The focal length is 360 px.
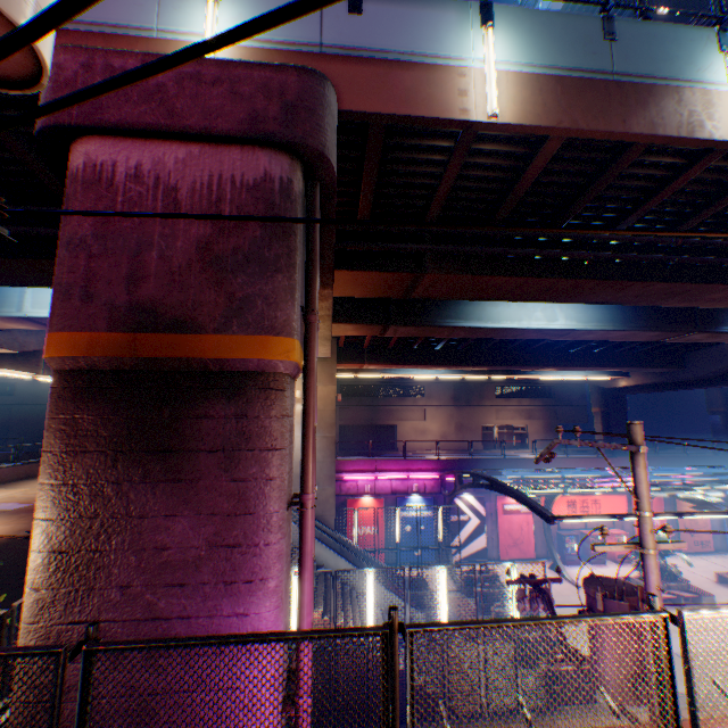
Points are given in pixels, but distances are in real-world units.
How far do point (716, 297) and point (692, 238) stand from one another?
2.49 m

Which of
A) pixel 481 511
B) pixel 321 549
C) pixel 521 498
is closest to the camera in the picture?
pixel 521 498

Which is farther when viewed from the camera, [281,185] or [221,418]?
[281,185]

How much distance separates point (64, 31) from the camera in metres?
6.11

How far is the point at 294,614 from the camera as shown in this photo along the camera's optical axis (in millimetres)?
12125

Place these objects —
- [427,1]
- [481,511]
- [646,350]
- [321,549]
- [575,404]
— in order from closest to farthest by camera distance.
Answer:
1. [427,1]
2. [321,549]
3. [481,511]
4. [646,350]
5. [575,404]

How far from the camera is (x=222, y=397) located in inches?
189

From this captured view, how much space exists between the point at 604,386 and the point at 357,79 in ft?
130

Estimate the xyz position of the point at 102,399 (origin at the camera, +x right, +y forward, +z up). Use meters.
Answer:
(-3.34, 4.66, -0.46)

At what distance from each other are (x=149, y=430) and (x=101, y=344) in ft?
4.21

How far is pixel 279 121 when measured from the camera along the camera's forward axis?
5.32 m

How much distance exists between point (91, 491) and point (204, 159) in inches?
184

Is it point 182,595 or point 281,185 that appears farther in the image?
point 281,185

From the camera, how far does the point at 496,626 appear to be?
3131 millimetres

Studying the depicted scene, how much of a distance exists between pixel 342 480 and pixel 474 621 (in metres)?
23.3

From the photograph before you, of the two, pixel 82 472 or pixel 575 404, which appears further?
pixel 575 404

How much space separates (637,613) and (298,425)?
19.5 metres

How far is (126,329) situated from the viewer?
15.6ft

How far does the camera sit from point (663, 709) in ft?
10.3

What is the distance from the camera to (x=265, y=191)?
523 cm

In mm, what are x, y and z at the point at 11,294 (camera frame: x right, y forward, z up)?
(-13405, 13859, 2664)

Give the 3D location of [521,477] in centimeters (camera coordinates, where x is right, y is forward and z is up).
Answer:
(858, 1981, -616)

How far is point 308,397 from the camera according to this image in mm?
5340
